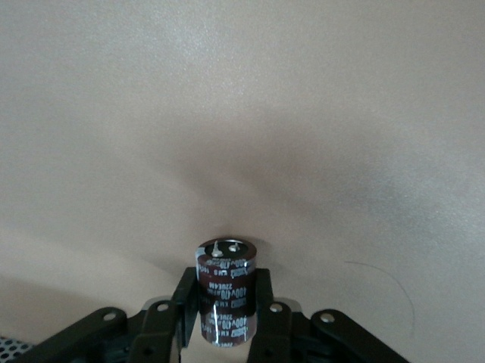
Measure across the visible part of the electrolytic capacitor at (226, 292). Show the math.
Actual size: about 5.3 cm
Edges: (226, 237), (226, 346)
Apparent size = 346 - 237 = 109 px
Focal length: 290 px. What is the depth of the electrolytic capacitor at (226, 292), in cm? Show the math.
Distance = focal length * actual size / apparent size = 290 * 5.3 / 109 = 14.1 cm
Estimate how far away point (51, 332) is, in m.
0.188
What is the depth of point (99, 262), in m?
0.175
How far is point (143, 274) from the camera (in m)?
0.176
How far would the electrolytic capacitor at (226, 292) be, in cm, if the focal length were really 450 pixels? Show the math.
Distance = focal length * actual size / apparent size = 450 * 5.3 / 109 = 21.9 cm
